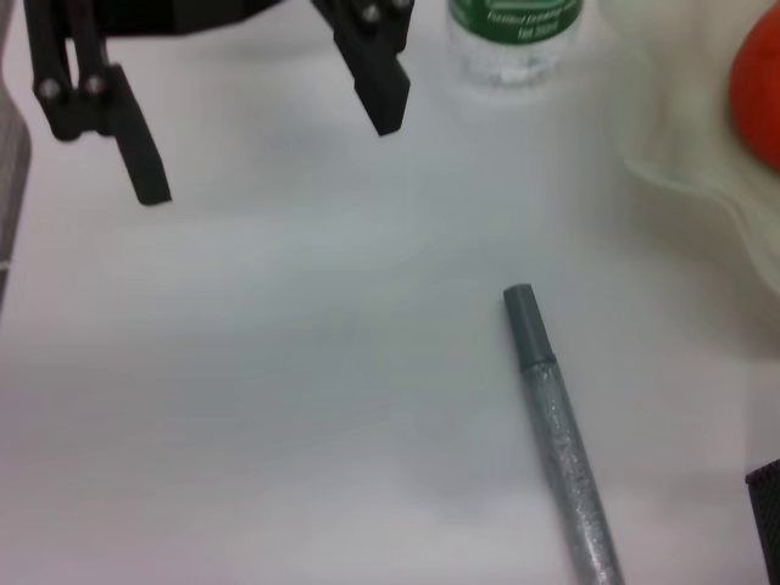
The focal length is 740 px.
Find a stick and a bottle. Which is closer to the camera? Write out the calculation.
Stick: pixel (561, 440), depth ≈ 25.7 cm
Bottle: pixel (518, 37), depth ≈ 30.8 cm
Depths: 25.7 < 30.8
Closer: stick
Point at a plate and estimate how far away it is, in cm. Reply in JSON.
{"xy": [695, 183], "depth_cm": 30.9}
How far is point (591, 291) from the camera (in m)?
0.293
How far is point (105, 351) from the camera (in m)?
0.292
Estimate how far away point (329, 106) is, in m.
0.339
